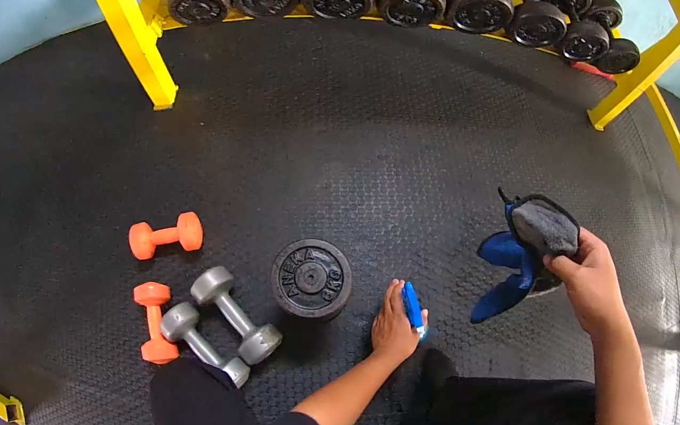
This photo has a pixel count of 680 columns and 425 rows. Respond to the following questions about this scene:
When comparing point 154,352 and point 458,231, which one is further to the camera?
point 458,231

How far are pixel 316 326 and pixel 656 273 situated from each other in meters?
1.268

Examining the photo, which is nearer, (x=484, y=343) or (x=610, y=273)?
(x=610, y=273)

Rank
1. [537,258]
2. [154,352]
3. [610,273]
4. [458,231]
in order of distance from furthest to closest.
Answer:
[458,231] > [154,352] > [537,258] > [610,273]

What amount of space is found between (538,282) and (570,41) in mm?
791

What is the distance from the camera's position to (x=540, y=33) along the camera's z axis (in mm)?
662

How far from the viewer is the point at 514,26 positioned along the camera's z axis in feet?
2.195

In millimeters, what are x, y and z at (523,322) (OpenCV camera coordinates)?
(464, 279, 700)

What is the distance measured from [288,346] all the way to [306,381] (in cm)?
8.8

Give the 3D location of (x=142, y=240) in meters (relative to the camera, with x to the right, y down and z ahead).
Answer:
(-0.449, 0.063, 0.645)

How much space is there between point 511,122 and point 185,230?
984mm

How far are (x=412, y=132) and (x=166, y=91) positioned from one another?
2.312ft

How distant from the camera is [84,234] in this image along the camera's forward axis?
694mm

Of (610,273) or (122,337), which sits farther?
(122,337)

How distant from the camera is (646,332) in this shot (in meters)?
0.723

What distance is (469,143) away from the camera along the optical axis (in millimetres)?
871

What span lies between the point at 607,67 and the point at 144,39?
54.02 inches

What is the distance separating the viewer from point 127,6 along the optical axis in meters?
0.509

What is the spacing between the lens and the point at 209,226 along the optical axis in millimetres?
754

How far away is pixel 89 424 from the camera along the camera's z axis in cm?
51.0

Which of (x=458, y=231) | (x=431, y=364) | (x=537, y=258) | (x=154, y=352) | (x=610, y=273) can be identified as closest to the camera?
(x=610, y=273)

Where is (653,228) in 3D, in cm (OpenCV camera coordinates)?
(123.5, 6.3, 83.9)

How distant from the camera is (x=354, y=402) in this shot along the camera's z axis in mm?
413
